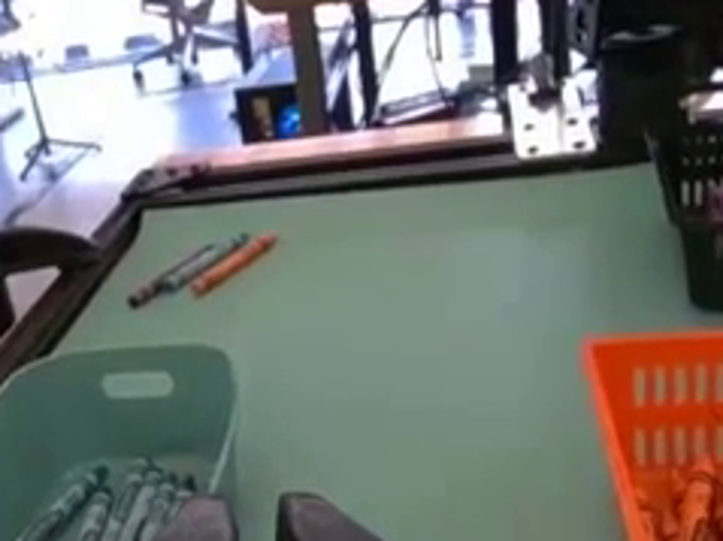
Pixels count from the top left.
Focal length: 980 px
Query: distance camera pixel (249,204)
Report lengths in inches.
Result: Looks like 29.7 inches.
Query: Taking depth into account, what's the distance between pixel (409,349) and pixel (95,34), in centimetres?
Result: I'd say 428.0 centimetres.
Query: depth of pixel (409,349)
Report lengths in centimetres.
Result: The camera is 53.1 centimetres from pixel (409,349).
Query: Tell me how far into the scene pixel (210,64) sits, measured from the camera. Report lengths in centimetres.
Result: Around 446.3 centimetres.
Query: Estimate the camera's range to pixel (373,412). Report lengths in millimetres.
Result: It's roughly 477 millimetres from the lens.
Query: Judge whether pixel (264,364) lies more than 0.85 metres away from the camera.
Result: no
